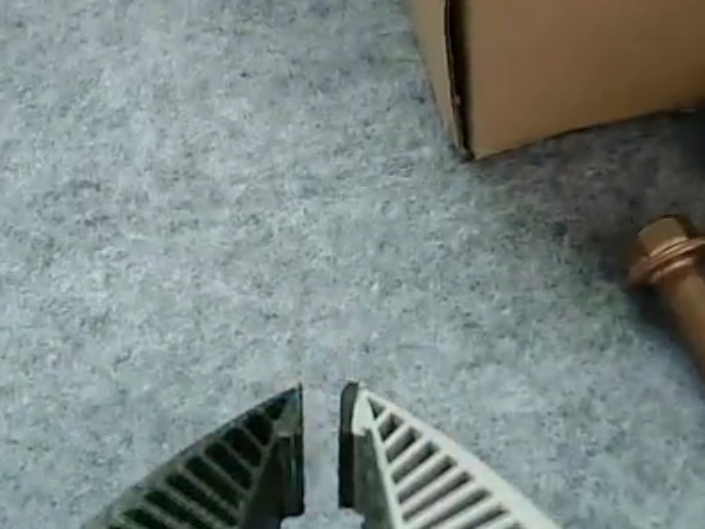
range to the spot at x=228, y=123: 20 centimeters.
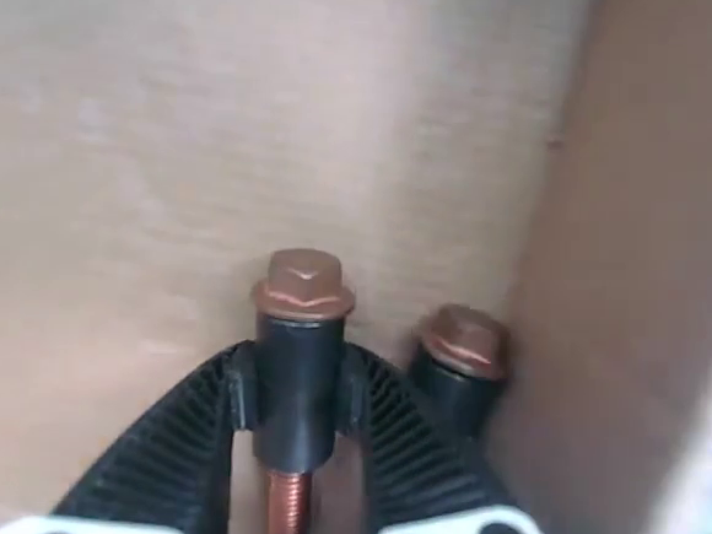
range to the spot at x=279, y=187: 13 centimeters.
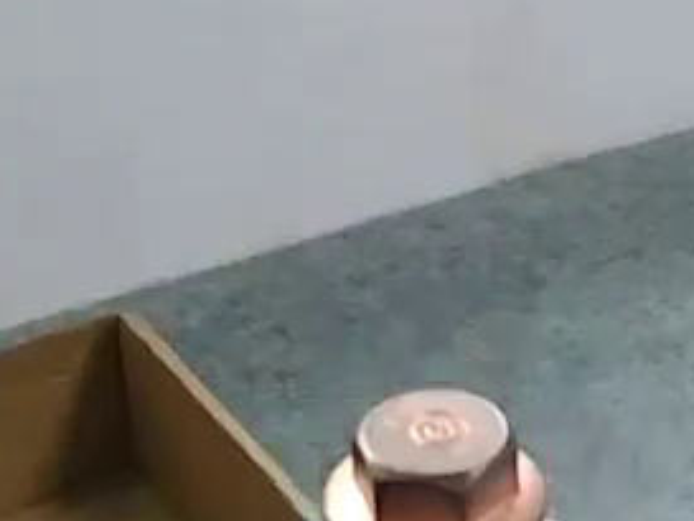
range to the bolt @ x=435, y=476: 11 centimeters.
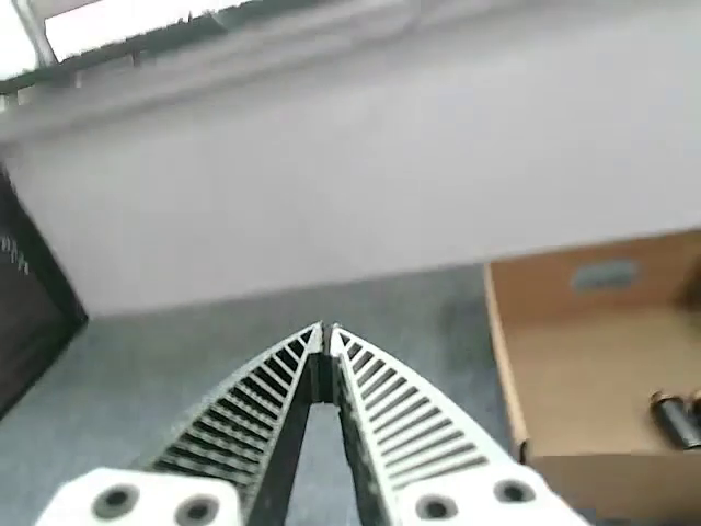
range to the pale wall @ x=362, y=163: 49 centimeters.
